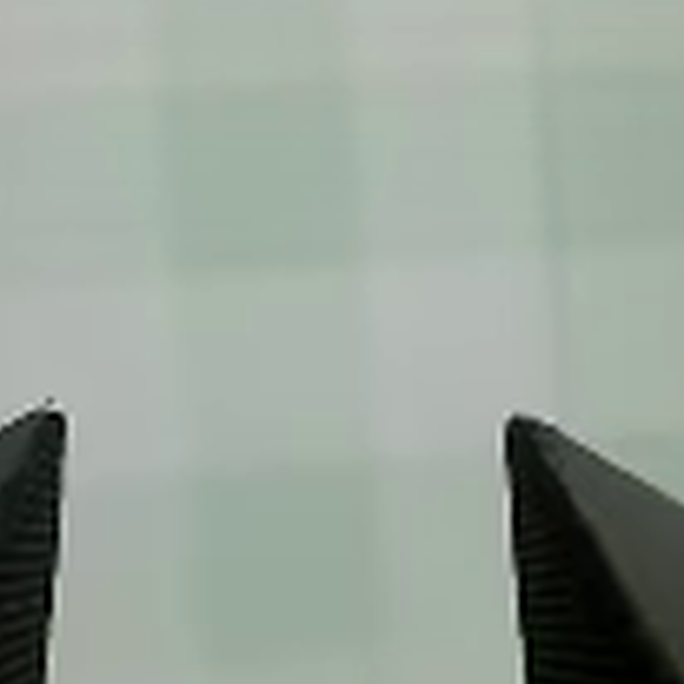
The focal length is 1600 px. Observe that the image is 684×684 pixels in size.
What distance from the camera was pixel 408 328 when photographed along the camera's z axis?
12.85 inches

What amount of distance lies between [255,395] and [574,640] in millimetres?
226

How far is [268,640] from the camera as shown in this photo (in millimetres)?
326

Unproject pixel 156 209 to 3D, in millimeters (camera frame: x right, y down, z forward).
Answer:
(-37, -26, 315)

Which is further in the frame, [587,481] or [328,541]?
[328,541]

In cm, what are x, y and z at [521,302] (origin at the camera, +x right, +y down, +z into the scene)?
(3.7, -0.8, 33.0)

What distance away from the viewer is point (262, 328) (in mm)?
321

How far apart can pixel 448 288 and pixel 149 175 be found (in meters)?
0.065

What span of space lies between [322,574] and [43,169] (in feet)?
0.324

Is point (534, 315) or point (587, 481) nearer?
point (587, 481)

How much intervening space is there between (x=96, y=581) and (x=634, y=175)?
137 mm

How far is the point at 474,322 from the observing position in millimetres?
329

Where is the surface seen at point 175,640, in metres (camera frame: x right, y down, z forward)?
(-0.033, 0.060, 0.323)

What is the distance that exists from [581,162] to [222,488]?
99 mm

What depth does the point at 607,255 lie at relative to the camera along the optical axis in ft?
1.092

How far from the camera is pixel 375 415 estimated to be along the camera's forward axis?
1.072 feet

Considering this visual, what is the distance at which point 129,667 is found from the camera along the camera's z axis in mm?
322

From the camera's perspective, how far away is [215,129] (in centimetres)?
31.6

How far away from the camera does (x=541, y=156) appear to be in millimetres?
329

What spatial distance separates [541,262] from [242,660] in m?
0.101

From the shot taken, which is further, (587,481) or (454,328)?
(454,328)
